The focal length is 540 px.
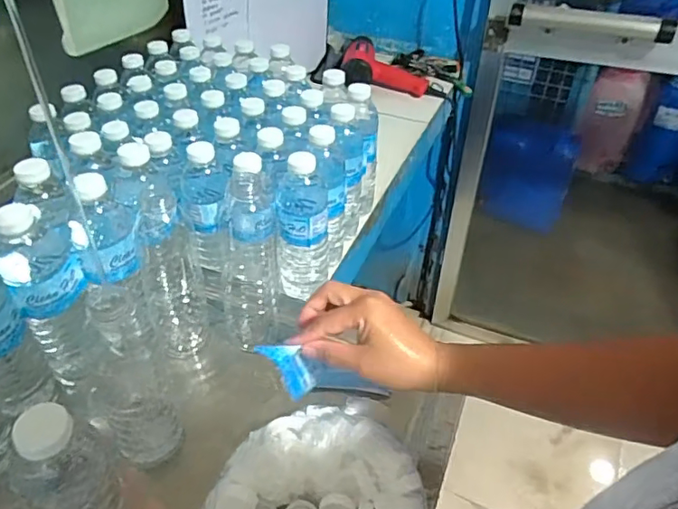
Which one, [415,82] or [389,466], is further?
[415,82]

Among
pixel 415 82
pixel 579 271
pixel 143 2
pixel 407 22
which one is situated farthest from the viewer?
pixel 579 271

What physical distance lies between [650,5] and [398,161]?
1204 mm

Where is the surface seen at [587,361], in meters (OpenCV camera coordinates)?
(0.194, 0.083, 0.445)

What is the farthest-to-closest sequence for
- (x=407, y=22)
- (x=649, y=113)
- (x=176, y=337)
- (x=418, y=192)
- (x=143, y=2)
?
(x=649, y=113), (x=418, y=192), (x=407, y=22), (x=143, y=2), (x=176, y=337)

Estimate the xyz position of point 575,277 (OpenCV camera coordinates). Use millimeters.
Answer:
(962, 89, 2296)

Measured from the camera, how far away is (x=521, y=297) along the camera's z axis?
2304 mm

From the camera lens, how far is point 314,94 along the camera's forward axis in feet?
2.411

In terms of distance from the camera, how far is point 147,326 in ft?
1.965

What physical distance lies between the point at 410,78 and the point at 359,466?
91.2 centimetres

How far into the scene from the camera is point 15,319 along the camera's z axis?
47.4cm

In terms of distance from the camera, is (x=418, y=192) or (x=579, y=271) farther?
(x=579, y=271)

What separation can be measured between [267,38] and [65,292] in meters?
0.763

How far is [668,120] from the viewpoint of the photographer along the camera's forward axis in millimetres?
2017

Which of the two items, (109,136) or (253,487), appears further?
(109,136)

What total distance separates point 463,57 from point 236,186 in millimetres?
946

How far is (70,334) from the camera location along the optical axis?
56.4 centimetres

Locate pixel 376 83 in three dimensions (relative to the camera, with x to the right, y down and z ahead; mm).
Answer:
(81, -375, 1179)

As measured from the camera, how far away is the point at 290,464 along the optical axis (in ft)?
1.558

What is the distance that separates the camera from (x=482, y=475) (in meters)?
1.421

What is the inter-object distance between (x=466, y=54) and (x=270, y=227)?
3.038 ft

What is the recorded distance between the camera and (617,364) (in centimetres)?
44.1

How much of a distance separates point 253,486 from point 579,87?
2.028m
